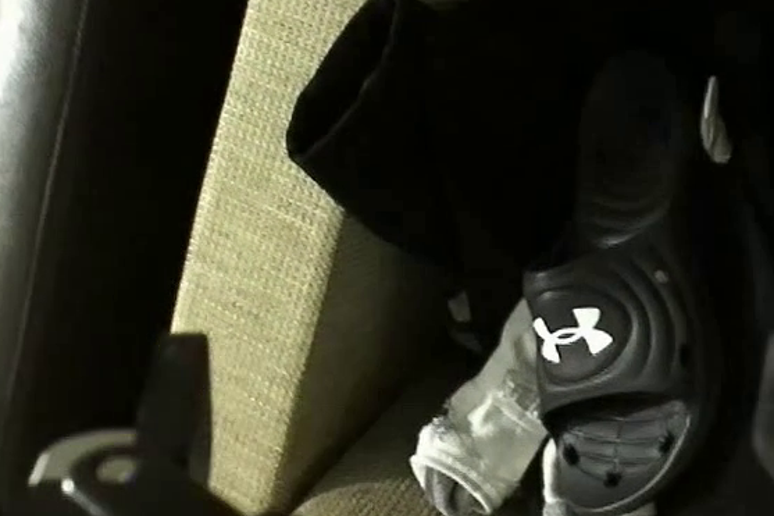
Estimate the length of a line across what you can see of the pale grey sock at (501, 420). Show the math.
Physical span ≈ 6.6 cm
Opposite edges: (459, 388), (540, 450)
Span in pixels = sqrt((540 - 459)^2 + (450 - 388)^2) = 102 px
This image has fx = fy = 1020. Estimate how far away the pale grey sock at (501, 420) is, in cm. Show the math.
Distance from the camera = focal length * physical span / span in pixels = 1020 * 6.6 / 102 = 66.0 cm
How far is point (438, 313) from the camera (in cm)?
83.5
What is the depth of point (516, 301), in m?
0.67
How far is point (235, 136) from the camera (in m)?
0.66
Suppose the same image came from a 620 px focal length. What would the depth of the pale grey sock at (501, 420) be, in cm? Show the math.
Distance from the camera = focal length * physical span / span in pixels = 620 * 6.6 / 102 = 40.1 cm
